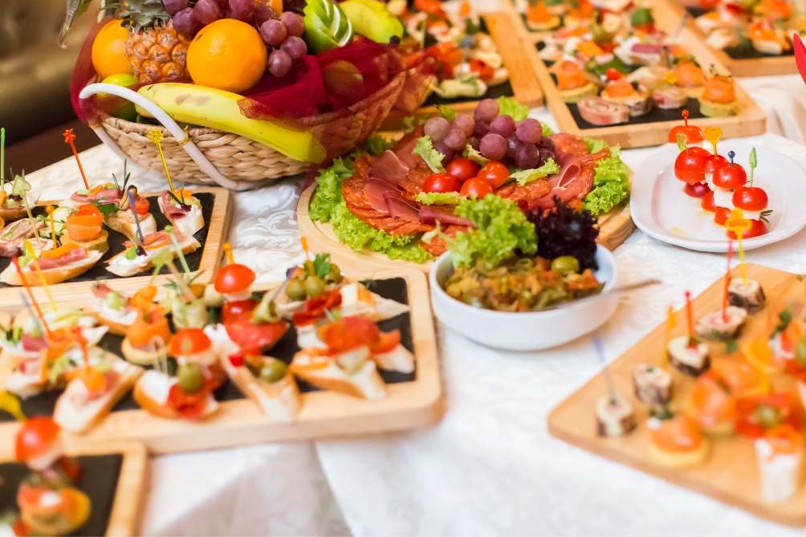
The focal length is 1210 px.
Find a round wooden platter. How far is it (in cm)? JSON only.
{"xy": [366, 260], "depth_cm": 116.8}
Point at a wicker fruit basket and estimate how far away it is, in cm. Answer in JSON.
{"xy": [227, 146], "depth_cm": 123.6}
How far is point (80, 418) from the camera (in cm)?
96.1
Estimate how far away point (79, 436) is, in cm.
95.9
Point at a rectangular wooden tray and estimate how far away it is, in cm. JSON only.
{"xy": [661, 127], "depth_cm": 139.3}
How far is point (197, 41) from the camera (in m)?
1.209
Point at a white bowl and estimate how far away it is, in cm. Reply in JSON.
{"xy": [525, 320], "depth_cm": 99.5}
